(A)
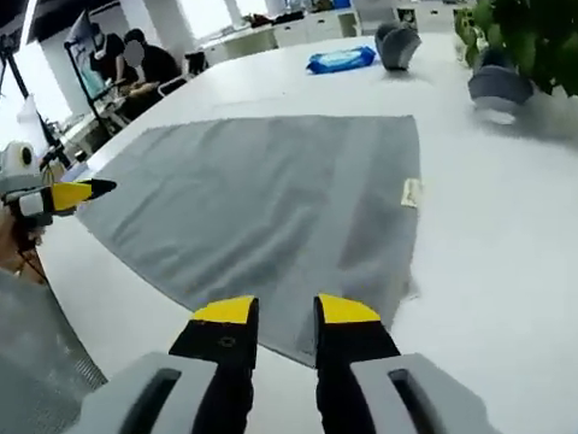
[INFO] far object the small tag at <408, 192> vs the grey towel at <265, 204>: grey towel
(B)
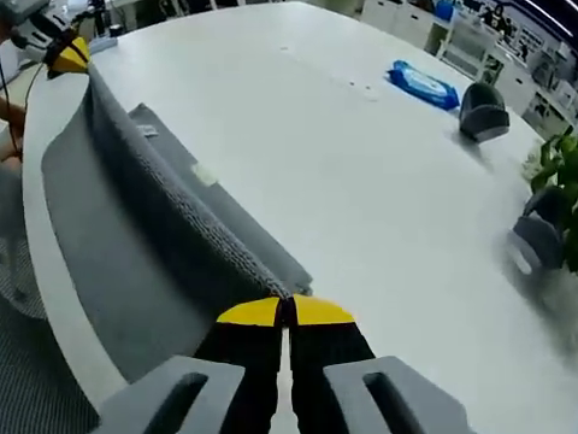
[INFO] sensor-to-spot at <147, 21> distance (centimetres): 167.4
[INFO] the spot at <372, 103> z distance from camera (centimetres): 40.6
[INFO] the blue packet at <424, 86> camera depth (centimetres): 44.8
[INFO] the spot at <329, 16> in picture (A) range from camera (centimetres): 196.5
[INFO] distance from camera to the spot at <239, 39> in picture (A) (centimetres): 265.5
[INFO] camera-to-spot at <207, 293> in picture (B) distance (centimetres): 16.9
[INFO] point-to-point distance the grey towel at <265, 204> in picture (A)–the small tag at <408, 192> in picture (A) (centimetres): 15.4
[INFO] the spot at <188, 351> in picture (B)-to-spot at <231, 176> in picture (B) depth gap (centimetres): 11.2
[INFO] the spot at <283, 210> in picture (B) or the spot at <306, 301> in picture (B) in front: spot at <306, 301> in picture (B)
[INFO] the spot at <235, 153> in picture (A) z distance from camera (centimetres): 37.8
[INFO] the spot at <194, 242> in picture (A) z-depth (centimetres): 26.8
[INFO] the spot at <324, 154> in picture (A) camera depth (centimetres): 31.5
